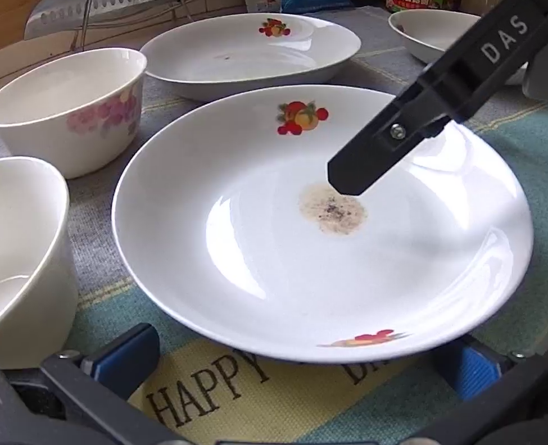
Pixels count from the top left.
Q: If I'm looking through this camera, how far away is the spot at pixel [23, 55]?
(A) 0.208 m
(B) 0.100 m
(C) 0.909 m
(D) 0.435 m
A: D
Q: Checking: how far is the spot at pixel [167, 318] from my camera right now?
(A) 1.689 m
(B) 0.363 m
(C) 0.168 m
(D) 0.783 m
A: C
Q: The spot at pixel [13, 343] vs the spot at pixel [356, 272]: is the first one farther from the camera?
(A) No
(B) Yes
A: A
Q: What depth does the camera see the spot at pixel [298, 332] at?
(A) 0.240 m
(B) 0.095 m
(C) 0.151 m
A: C
